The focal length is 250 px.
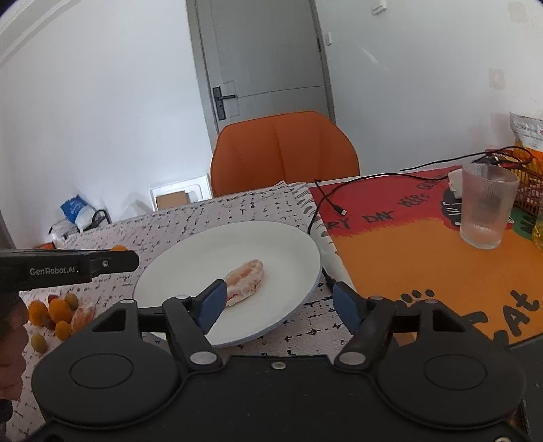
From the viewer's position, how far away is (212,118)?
61.73 inches

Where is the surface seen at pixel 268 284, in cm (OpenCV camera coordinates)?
(-1.1, 6.4, 26.9)

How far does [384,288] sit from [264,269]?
0.14 metres

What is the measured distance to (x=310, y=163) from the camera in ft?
2.71

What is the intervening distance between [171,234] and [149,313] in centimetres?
38.1

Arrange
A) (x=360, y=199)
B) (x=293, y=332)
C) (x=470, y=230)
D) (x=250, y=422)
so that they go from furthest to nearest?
(x=360, y=199) > (x=470, y=230) > (x=293, y=332) > (x=250, y=422)

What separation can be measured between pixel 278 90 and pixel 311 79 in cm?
24.1

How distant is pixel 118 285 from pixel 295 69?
1.68 m

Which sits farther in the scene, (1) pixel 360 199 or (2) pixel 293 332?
(1) pixel 360 199

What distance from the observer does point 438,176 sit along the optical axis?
19.99 inches

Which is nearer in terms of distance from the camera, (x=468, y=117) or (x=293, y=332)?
(x=293, y=332)

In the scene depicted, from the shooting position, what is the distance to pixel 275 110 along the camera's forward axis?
159.9cm

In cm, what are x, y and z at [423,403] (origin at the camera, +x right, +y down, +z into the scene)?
(3.0, 3.7, 3.6)

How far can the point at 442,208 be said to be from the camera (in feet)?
1.23

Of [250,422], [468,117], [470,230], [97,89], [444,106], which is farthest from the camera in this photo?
[97,89]

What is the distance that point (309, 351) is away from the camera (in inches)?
7.51

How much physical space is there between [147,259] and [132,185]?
1648 mm

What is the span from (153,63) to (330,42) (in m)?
1.20

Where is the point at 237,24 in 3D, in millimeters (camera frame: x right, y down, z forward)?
(-282, -1347, 1301)

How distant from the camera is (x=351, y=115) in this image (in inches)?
53.97

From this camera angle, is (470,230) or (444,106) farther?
(444,106)

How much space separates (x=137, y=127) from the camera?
59.82 inches

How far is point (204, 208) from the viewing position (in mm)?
529
